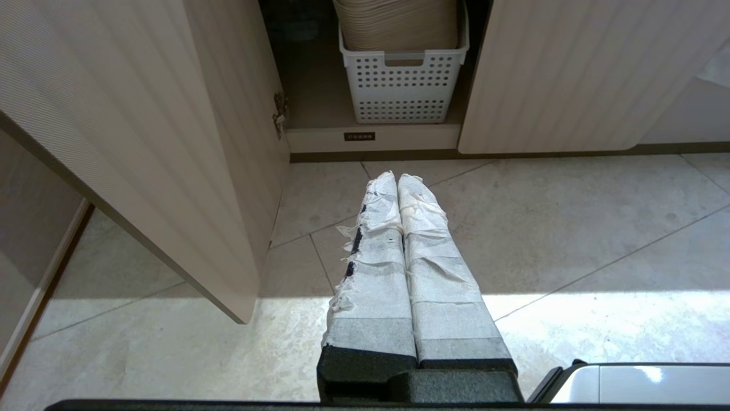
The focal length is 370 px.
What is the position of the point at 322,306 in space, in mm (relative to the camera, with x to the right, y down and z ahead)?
(-86, 193, 743)

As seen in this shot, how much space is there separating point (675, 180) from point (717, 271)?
232 mm

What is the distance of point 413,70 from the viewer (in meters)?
0.760

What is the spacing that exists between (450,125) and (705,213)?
600 millimetres

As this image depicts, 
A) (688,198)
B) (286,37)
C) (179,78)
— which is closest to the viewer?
(179,78)

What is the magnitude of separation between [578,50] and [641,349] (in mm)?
553

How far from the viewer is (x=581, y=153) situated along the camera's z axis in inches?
36.02

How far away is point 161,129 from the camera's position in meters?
0.403

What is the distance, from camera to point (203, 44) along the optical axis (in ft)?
1.599

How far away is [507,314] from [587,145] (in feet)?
1.469

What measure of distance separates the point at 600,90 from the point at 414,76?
364 mm

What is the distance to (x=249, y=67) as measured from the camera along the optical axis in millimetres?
627

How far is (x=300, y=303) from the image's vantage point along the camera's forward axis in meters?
0.747

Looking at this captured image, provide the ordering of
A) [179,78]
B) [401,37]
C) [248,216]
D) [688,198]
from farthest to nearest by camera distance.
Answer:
[688,198] → [401,37] → [248,216] → [179,78]

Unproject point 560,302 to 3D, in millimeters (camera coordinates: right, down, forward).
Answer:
(386, 182, 721)

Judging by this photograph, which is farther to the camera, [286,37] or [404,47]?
[286,37]

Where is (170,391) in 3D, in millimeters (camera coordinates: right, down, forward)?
(-355, 329, 664)

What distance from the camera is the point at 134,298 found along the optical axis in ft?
2.496

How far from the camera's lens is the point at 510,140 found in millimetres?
839

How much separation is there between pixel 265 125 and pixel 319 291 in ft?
1.148

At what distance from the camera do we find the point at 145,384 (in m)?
0.670

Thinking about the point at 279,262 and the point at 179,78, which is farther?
the point at 279,262

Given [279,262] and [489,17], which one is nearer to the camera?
[489,17]
